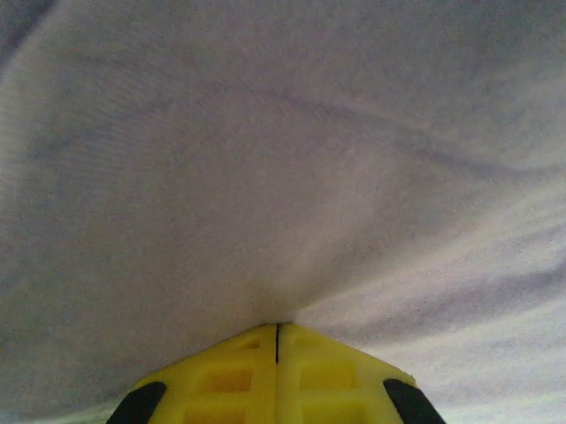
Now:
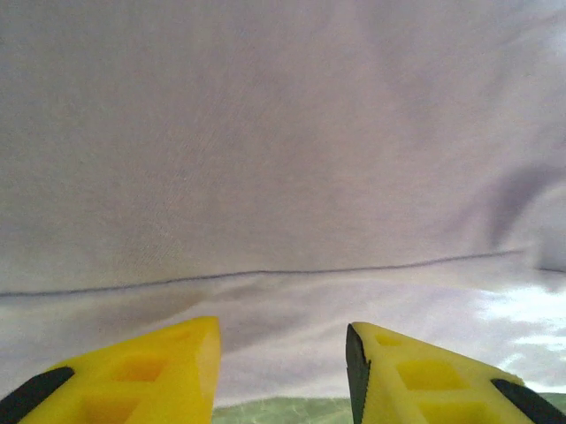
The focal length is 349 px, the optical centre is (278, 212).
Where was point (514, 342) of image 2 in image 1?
out of view
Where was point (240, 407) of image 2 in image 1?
out of view
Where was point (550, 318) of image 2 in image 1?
out of view
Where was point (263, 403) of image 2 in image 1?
out of view
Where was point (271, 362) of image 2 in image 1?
out of view
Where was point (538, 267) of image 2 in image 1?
out of view
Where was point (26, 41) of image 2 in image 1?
[363, 316]
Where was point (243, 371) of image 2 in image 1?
out of view
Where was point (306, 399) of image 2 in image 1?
out of view
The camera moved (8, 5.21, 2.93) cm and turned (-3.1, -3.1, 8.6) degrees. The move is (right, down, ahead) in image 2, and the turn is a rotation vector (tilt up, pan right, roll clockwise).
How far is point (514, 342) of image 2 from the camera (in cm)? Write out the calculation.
In image 1: out of view, so can't triangulate
Depth by eye ~ 19.7 cm
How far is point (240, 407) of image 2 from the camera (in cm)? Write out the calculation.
In image 1: out of view, so can't triangulate
Depth by eye ~ 16.8 cm
